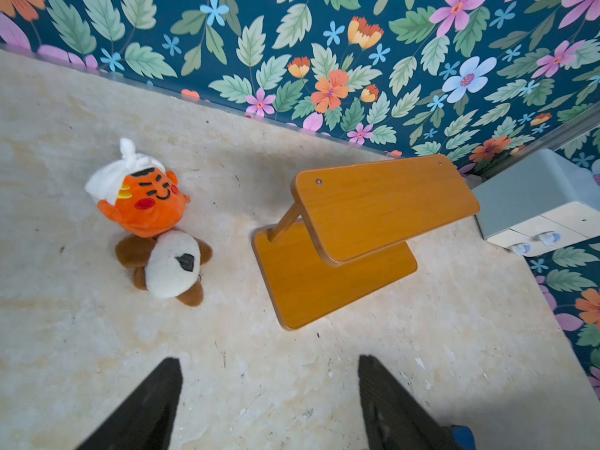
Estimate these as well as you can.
Which way is the brown-white plush at (171, 269) from the gripper, left or right?
1: left 2: right
1: left
Horizontal alignment with the orange plush at (144, 203) requires moving which way, left or right?
1: right 2: left
2: left
what's the forward distance to the brown-white plush at (171, 269) from the fingertips along the approach axis
1: 25.2 cm 2: 16.5 cm
2: 16.5 cm
